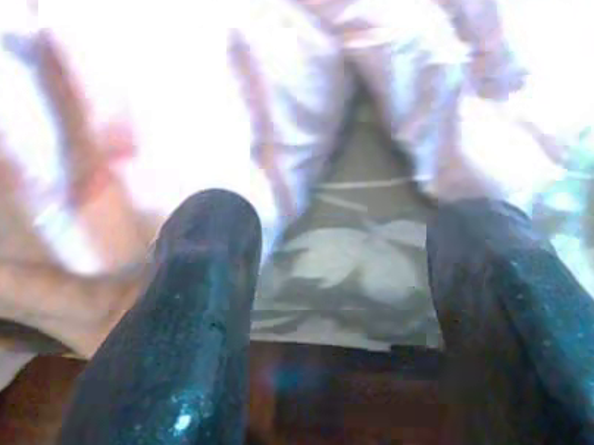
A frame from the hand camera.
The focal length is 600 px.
The depth of pixel (x=388, y=287) is 21 centimetres.
The depth of pixel (x=582, y=334) is 6 centimetres.
The depth of pixel (x=75, y=416) is 6 centimetres.
